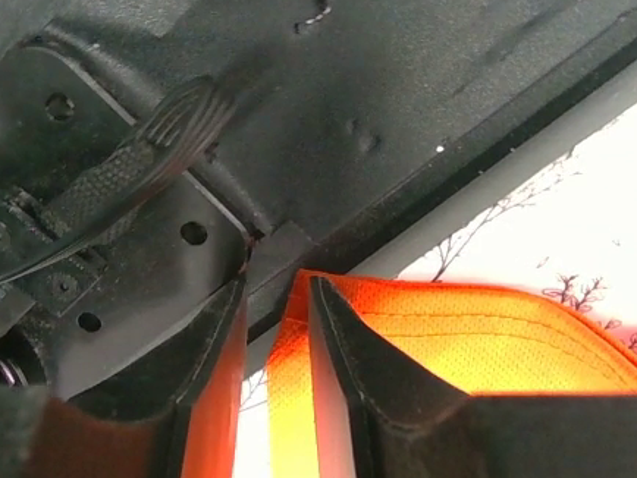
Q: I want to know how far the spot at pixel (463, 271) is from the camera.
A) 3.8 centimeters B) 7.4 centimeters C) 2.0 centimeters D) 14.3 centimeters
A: D
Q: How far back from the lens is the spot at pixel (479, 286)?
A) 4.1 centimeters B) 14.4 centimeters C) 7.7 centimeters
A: B
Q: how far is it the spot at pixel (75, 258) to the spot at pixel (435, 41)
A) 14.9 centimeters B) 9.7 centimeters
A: B
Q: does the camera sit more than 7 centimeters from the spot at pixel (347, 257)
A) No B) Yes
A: B
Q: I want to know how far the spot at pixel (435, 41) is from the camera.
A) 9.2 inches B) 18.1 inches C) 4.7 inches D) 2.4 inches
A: C
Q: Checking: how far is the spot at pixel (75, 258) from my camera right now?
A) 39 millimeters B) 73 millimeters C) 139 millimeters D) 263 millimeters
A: C
